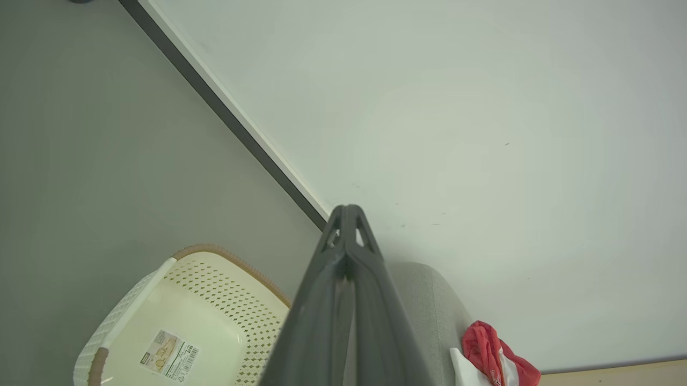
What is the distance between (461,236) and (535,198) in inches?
8.80

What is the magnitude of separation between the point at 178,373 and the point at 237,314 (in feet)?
0.442

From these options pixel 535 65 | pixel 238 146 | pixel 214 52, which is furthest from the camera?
pixel 238 146

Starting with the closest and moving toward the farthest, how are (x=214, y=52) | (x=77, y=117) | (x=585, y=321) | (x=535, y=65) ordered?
(x=77, y=117)
(x=535, y=65)
(x=214, y=52)
(x=585, y=321)

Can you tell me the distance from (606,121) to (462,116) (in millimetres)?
304

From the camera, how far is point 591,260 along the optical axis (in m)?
0.779

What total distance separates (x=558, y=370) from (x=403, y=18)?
5.662ft

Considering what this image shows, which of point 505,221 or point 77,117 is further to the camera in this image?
point 505,221

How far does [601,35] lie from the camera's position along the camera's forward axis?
445 millimetres

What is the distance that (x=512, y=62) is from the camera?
1.656 ft

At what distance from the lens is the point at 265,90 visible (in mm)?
621

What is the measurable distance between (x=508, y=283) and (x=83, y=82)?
1.265 meters

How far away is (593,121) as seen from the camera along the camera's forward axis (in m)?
0.541

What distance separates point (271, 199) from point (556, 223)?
823 millimetres

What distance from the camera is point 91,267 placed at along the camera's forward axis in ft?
1.222

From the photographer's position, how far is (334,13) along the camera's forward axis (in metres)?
0.501

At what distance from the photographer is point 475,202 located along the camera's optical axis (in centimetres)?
72.3

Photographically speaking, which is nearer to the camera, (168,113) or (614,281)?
(168,113)

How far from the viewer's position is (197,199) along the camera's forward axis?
56.8 centimetres

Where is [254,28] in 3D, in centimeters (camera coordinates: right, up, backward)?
(-19.7, 37.8, -53.8)

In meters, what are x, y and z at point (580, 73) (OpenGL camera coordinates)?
(0.467, 0.263, -0.492)

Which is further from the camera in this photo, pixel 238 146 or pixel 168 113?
pixel 238 146

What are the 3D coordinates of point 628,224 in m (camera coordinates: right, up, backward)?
(0.780, -0.055, -0.678)
